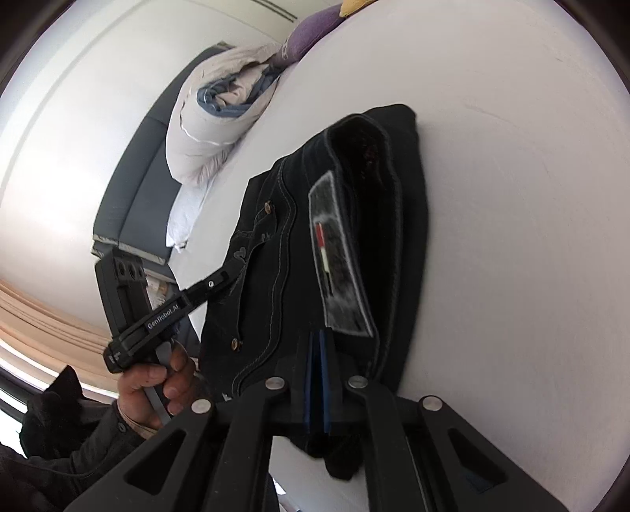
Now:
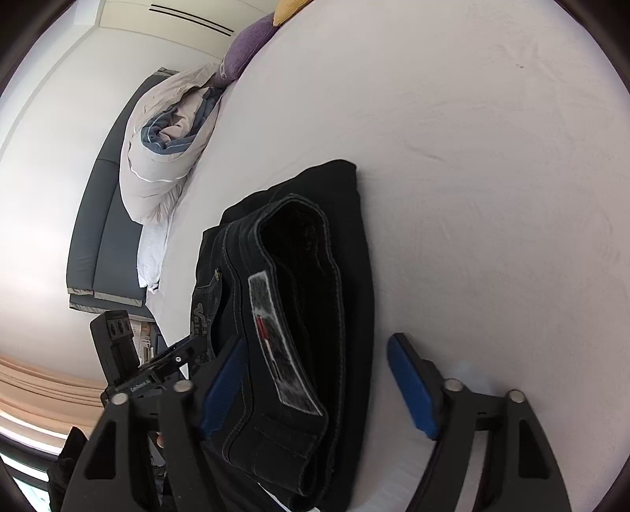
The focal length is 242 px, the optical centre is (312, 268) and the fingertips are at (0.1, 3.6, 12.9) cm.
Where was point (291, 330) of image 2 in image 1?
[351, 235]
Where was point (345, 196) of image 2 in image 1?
[406, 131]
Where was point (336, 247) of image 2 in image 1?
[397, 163]
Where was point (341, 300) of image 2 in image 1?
[401, 209]
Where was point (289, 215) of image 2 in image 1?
[353, 137]
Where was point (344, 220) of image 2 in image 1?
[402, 149]
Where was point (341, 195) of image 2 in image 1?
[402, 129]
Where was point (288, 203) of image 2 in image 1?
[354, 118]
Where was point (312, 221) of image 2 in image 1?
[374, 140]
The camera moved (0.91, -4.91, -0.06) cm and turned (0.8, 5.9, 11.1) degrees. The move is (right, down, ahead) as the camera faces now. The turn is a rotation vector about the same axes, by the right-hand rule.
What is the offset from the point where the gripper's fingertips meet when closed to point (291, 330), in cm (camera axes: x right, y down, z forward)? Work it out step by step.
In image 1: (351, 235)
Lens distortion: small
Without the rotation = (351, 235) rotated by (-0.8, -5.9, -11.1) degrees = (319, 234)
Parallax in y = 234 - 330 = -96 px
Pixels from centre = 234 - 268 = -34 px
Depth = (focal length · move down - pixels from centre · move ahead) / parallax = (242 · (-4.91) - (-34) · (-0.06)) / (-96) = (-1188.22 - 2.04) / (-96) = -1190.26 / (-96) = 12.4 cm
Right of the camera = (x - centre x) · depth / focal length = (291 - 312) · 12.4 / 242 = -1.1 cm
Down from the camera = (y - centre y) · depth / focal length = (330 - 268) · 12.4 / 242 = 3.2 cm
Offset = (right, down, depth) - fingertips = (-1.1, 3.2, 12.4) - (0.1, 3.6, 12.9) = (-1.2, -0.4, -0.5) cm
Would closing now pinch that exact spot? yes
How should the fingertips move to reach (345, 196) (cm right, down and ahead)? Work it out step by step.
In image 1: (406, 131)
Lens distortion: too large to triangulate
Depth by eye ≈ 13.5 cm
Right of the camera ≈ 1.9 cm
Down from the camera ≈ -4.2 cm
Offset = (right, down, depth) - fingertips = (1.9, -4.2, 13.5) - (0.1, 3.6, 12.9) = (1.8, -7.8, 0.6) cm
Would closing now pinch that exact spot? no
